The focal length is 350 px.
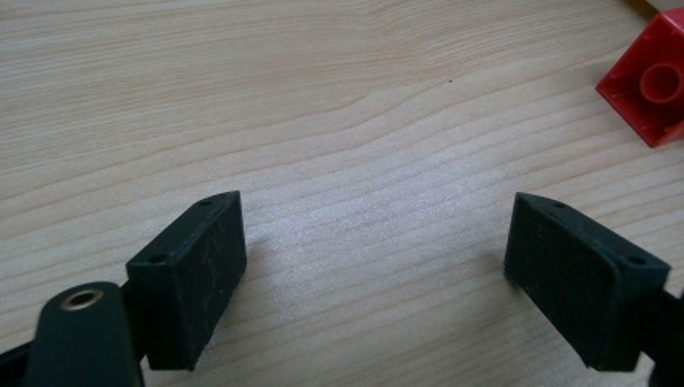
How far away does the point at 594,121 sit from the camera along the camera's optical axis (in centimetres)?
12.9

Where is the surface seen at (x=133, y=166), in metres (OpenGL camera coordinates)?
(-0.071, 0.009, -0.119)

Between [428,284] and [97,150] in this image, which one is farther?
[97,150]

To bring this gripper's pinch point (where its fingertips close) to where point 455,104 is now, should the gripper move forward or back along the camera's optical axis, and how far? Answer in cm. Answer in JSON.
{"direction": "forward", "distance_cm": 2.0}

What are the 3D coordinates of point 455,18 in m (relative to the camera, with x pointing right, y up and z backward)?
(0.051, 0.079, -0.157)

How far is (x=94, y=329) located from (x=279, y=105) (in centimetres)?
10.0

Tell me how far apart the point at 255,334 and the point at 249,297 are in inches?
0.40

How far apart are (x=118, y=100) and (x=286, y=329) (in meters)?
0.11

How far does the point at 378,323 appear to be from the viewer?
0.10 metres

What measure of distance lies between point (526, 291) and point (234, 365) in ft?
0.25

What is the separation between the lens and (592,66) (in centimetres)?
14.3

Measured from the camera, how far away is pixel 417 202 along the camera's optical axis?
0.372ft

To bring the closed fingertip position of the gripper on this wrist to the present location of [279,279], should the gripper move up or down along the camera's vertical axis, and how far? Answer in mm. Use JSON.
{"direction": "down", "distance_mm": 17}

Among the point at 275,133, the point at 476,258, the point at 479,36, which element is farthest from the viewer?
the point at 479,36

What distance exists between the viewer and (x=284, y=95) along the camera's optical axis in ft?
0.44

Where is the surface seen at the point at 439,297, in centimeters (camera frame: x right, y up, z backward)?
(2.8, -2.9, -9.9)

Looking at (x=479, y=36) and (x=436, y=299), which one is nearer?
(x=436, y=299)

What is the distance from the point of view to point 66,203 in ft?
0.37

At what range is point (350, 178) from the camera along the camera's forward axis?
0.385 ft

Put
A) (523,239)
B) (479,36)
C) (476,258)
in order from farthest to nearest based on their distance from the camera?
(479,36), (476,258), (523,239)

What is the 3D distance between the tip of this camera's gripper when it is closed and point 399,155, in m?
0.03

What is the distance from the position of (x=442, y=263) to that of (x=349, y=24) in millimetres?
112

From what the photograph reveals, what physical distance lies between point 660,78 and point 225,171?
0.15m

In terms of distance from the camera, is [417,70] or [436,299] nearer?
[436,299]

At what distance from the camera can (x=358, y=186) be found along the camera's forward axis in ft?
0.38

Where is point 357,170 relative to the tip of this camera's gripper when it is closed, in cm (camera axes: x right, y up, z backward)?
(-0.5, 1.6, -0.5)

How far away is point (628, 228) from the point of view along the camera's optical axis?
10.9cm
